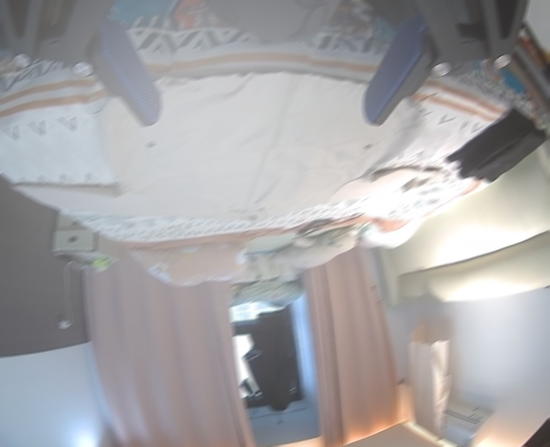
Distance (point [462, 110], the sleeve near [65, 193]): 103.8 centimetres
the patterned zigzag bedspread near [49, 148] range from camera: 34.8 centimetres
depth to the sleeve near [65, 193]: 52.7 centimetres
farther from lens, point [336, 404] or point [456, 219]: point [336, 404]
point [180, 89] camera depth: 29.2 centimetres
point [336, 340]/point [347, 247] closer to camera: point [347, 247]
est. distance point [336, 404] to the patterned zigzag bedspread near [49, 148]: 235.2 centimetres
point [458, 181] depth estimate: 81.8 centimetres
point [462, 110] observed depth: 41.3 centimetres
